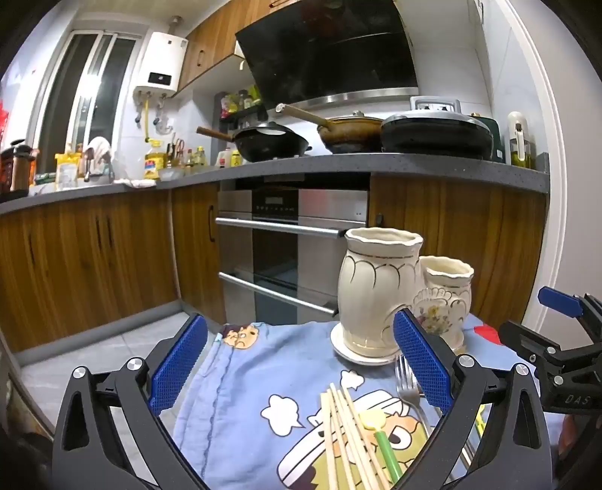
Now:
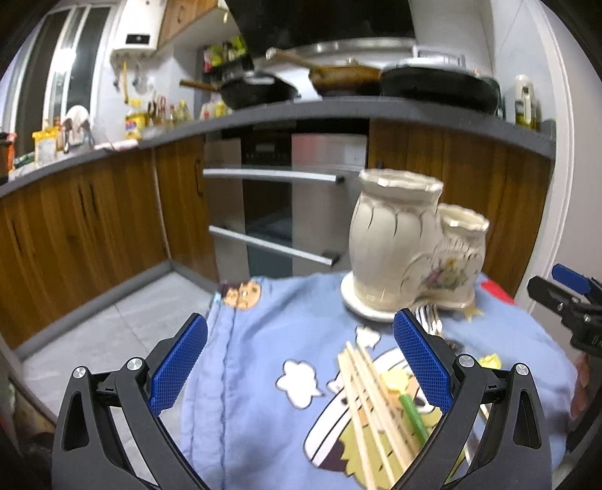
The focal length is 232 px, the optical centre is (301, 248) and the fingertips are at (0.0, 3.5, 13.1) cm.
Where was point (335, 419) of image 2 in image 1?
[310, 448]
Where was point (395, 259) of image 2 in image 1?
[375, 309]
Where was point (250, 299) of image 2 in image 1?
[247, 341]
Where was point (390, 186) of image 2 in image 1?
[371, 242]
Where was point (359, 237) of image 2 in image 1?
[344, 290]
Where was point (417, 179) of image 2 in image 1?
[399, 234]
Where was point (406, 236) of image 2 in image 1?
[385, 288]
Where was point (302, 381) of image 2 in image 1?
[285, 413]
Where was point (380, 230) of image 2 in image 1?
[361, 283]
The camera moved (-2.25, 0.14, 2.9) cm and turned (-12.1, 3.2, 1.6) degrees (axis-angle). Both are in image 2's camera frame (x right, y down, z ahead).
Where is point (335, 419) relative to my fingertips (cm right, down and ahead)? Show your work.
In image 1: (310, 448)
Lens distortion: too large to triangulate
Estimated depth ~ 14.0 cm
Right of the camera ~ 2.6 cm
Down from the camera ~ 12.9 cm
Offset = (right, down, depth) - fingertips = (2.6, 12.9, 14.0) - (0.0, 3.5, 13.1) = (2.6, 9.4, 0.9) cm
Between the fingers? no
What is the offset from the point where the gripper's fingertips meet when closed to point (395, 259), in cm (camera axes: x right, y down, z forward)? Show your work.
In image 1: (375, 309)
Lens distortion: small
With the camera's turn undone = (375, 309) rotated by (12.1, -3.2, -1.6) degrees = (360, 256)
Shift in x = 360 - 395 = -35 px
Pixels from centre = 360 - 301 = 59 px
Depth = (focal length * move right - pixels from centre * move ahead) / shift = (232 * (-2.25) - 59 * 2.9) / (-35) = (-522 - 171.1) / (-35) = -693.1 / (-35) = 19.8 cm
Right of the camera ~ 8.5 cm
Down from the camera ~ 1.0 cm
Offset = (right, down, depth) - fingertips = (8.5, 1.0, 19.8) - (0.0, 3.5, 13.1) = (8.5, -2.5, 6.7) cm
Between the fingers? no
